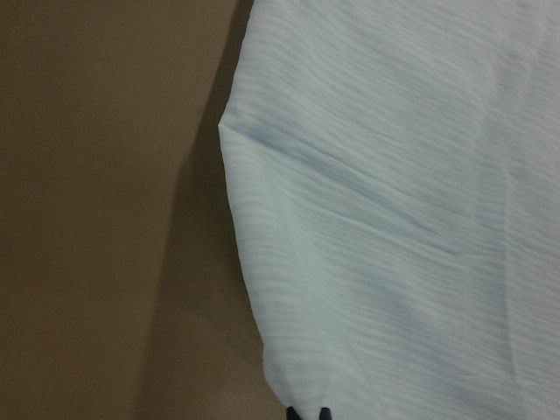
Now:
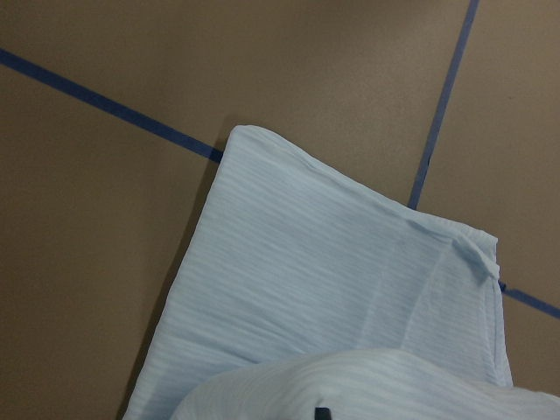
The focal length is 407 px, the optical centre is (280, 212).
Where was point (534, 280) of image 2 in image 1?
out of view
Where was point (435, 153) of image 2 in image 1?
out of view
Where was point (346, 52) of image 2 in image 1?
out of view
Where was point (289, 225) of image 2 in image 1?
out of view
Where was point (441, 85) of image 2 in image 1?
out of view
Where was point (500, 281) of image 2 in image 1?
out of view
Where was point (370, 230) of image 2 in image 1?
out of view
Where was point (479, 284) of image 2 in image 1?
out of view
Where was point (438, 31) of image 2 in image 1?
out of view
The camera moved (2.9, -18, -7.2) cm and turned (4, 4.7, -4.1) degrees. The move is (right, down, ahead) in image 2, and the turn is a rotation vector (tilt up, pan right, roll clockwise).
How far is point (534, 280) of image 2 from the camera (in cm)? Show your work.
Same point in image 1: out of view, so can't triangulate
Depth: about 40.6 cm
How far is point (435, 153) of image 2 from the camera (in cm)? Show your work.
Same point in image 1: out of view, so can't triangulate
Depth: about 38.5 cm
